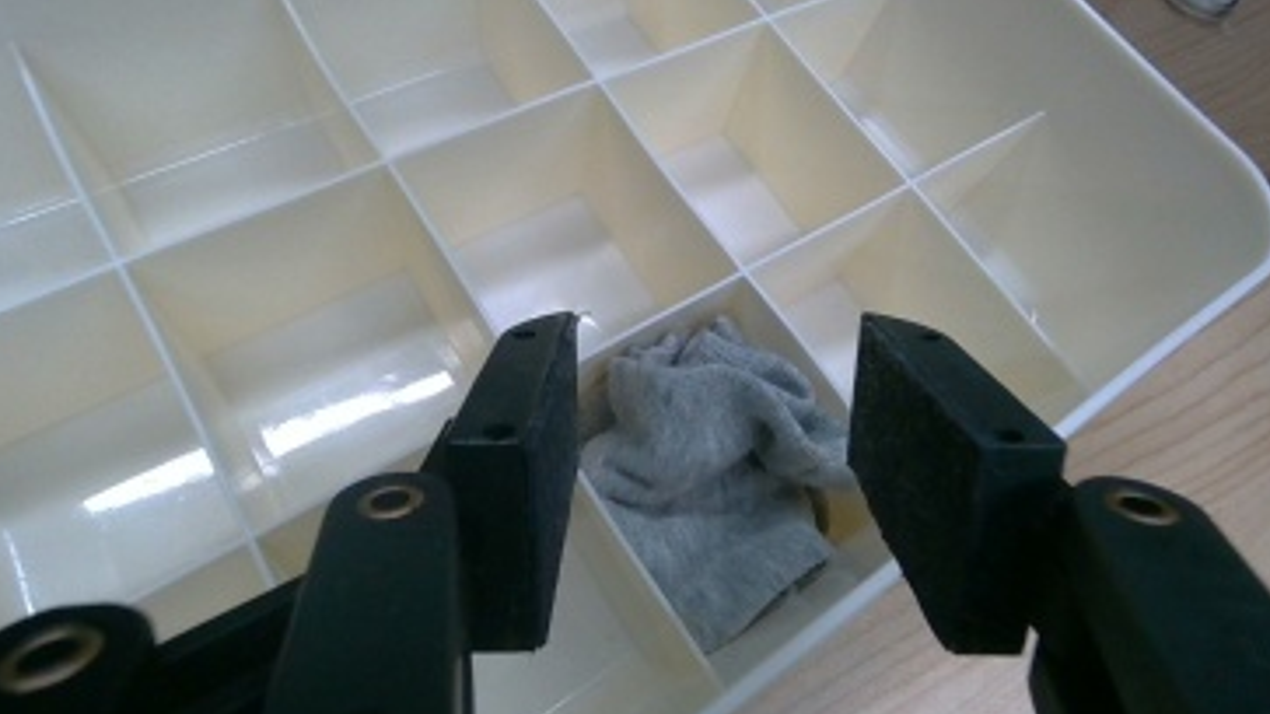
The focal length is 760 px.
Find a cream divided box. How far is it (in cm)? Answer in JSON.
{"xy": [306, 141], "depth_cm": 22.4}
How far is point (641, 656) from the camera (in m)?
0.17
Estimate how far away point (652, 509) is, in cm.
15.9
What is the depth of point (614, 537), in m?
0.15
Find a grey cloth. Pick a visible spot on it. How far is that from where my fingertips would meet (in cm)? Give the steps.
Where the fingertips would meet: pixel (708, 383), depth: about 11.4 cm
Grey cloth: pixel (711, 442), depth: about 15.9 cm
Ahead = object depth - fingertip depth = 15.9 - 11.4 = 4.5 cm
Right of the fingertips: about 0.5 cm
Down from the fingertips: about 1.5 cm
Distance = sqrt(ahead^2 + right^2 + down^2) = sqrt(4.5^2 + 0.5^2 + 1.5^2) = 4.8 cm
